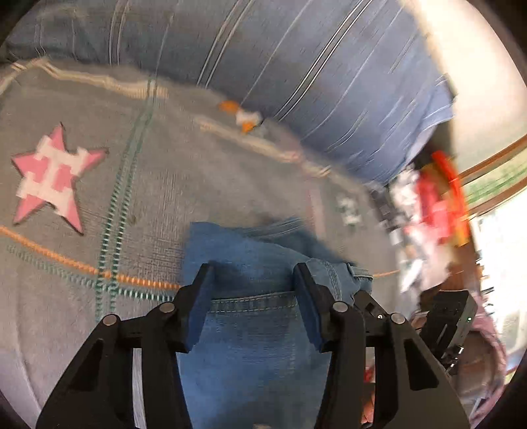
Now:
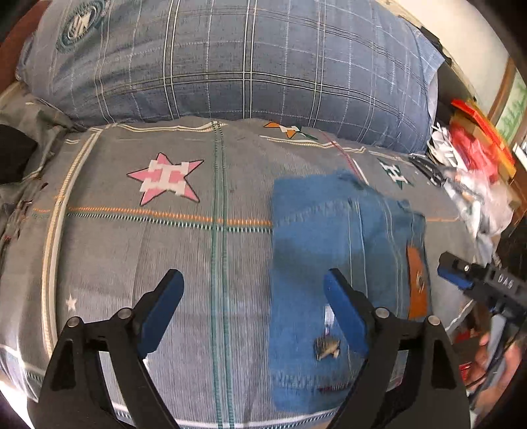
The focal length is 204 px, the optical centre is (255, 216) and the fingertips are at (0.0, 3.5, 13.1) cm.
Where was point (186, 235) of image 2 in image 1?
[63, 292]
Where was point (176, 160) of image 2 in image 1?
[72, 143]
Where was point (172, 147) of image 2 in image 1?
[81, 116]
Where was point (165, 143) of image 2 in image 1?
[76, 108]
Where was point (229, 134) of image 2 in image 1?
[163, 110]
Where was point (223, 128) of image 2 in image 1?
[159, 98]
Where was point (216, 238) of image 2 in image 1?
[101, 304]
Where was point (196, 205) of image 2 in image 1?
[78, 240]
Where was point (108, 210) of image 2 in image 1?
out of view
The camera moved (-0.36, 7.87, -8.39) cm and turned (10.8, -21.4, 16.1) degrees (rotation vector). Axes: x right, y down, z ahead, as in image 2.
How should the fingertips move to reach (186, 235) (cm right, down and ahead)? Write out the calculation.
Same point in image 1: (63, 292)
Lens distortion: too large to triangulate
Estimated depth: about 18.9 cm
Right of the camera: about -6.7 cm
Down from the camera: about 1.8 cm
Offset = (right, down, depth) - fingertips = (-6.7, 1.8, 18.9) - (0.0, 3.5, 13.1) = (-6.7, -1.7, 5.8) cm
Between the fingers? no
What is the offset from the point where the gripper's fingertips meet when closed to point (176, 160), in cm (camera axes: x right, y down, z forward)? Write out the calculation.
Same point in image 1: (72, 143)
Lens distortion: large, but it has little effect on this depth
Corrected for the turn = (72, 143) rotated by (-10.8, 21.4, -16.1) degrees = (176, 226)
Parallax in y = 226 - 160 = 66 px
Pixels from centre = 226 - 216 = 10 px
Depth = (focal length * move down - pixels from centre * move ahead) / parallax = (204 * 7.87 - 10 * (-8.39)) / 66 = (1605.48 - (-83.9)) / 66 = 1689.38 / 66 = 25.6 cm
Right of the camera: about -10.9 cm
Down from the camera: about -7.6 cm
Offset = (right, down, depth) - fingertips = (-10.9, -7.6, 25.6) - (0.0, 3.5, 13.1) = (-10.9, -11.1, 12.5) cm
Between the fingers? no
